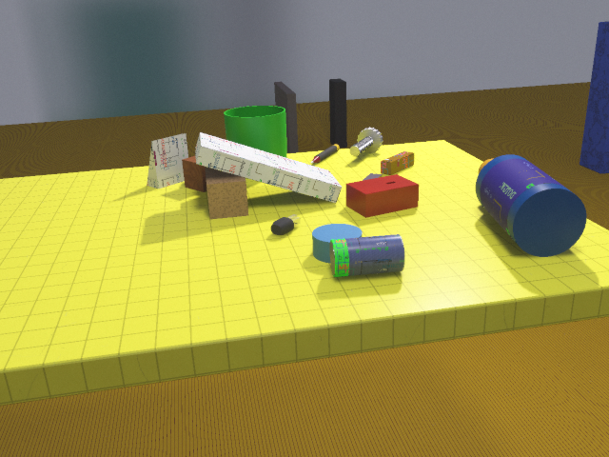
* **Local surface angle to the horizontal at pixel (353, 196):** 90 degrees
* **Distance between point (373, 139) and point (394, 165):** 4.3 in
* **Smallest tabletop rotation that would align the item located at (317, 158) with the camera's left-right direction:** 64 degrees
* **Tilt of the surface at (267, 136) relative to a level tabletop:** 89 degrees
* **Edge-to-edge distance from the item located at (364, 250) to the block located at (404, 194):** 4.6 in
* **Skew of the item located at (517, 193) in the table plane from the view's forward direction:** 1 degree
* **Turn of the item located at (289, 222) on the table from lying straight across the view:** 55 degrees
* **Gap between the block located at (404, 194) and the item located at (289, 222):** 2.9 in
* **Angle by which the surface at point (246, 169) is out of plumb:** 0 degrees
